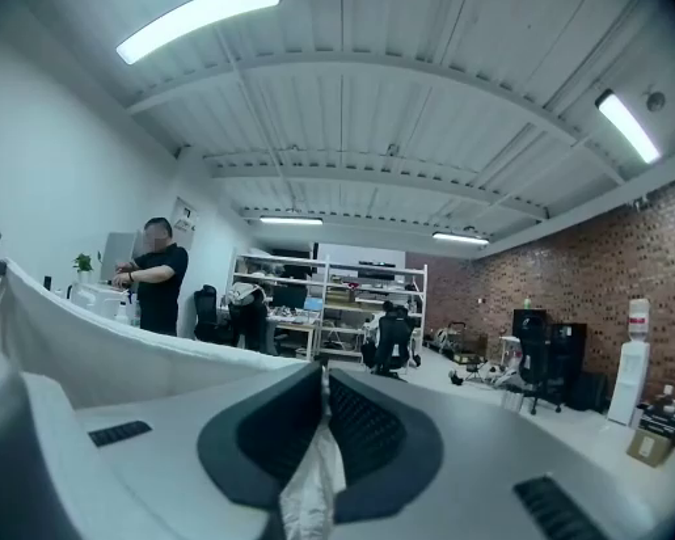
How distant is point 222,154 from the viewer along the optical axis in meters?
2.199

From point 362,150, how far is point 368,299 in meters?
2.588

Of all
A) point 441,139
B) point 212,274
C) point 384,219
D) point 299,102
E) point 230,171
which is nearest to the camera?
point 299,102

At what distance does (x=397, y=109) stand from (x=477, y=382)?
3802mm

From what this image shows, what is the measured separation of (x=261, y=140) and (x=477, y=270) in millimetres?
5128

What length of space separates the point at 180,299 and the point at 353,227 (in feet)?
11.282

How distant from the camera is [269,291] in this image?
12.846 ft

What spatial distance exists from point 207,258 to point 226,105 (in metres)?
2.119

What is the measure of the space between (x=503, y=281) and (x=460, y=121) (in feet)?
11.190

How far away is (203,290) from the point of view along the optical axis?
249.8cm

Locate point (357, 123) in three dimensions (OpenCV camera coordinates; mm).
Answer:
(213, -1478, 1724)

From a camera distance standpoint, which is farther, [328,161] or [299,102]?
[328,161]

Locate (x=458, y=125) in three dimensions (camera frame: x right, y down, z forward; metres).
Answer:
(1.184, -1.402, 1.499)

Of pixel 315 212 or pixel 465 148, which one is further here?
pixel 315 212

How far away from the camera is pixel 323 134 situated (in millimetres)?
1903

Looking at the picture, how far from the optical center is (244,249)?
13.710ft

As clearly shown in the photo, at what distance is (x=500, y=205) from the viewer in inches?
95.00

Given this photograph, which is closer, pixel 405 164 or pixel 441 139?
pixel 441 139

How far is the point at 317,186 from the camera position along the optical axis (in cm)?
300.9

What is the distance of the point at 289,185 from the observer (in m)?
2.968

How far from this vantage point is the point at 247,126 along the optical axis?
177.0 centimetres

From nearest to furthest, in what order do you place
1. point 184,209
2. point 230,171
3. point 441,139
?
point 441,139
point 184,209
point 230,171

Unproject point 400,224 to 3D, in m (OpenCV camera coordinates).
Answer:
(1.308, -0.937, 3.941)
